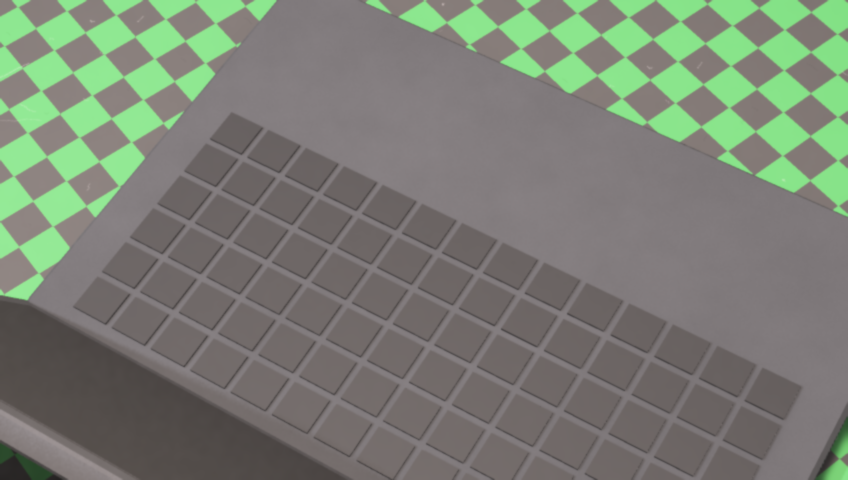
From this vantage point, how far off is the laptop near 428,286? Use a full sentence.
The distance from the camera to the laptop near 428,286 is 25.8 inches.
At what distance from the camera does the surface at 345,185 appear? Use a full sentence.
The distance between the lens and the surface at 345,185 is 26.9 inches.
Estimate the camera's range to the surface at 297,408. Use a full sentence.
The range from the camera to the surface at 297,408 is 24.8 inches.
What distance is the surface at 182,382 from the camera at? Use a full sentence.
The surface at 182,382 lies at roughly 25.1 inches from the camera.
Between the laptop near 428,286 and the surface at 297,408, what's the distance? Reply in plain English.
Straight-line distance, the laptop near 428,286 to the surface at 297,408: 2.9 inches.
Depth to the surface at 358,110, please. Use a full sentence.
The camera sees the surface at 358,110 at a depth of 27.8 inches.
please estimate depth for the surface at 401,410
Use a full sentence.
In camera coordinates, the surface at 401,410 has a depth of 24.7 inches.
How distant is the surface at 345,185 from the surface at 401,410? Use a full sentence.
Between the surface at 401,410 and the surface at 345,185, the distance is 4.2 inches.
